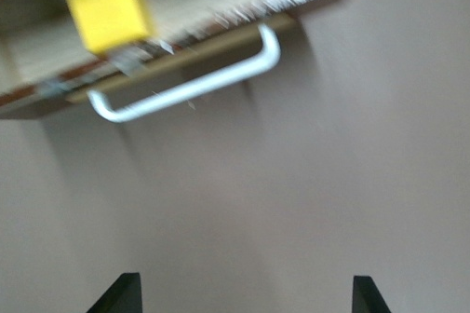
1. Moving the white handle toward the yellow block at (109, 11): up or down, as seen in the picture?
Up.
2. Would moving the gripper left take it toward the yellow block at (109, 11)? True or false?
True.
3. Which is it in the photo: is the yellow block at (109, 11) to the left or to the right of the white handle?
Left.
